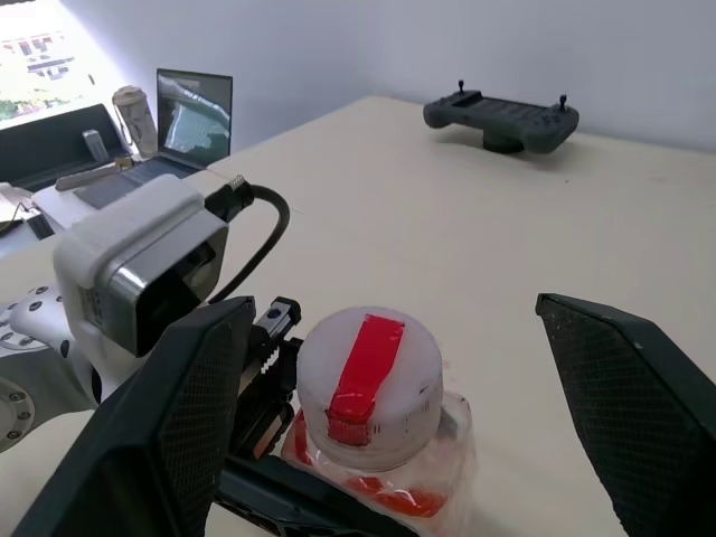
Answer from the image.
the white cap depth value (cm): 10.0
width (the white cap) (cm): 3.4
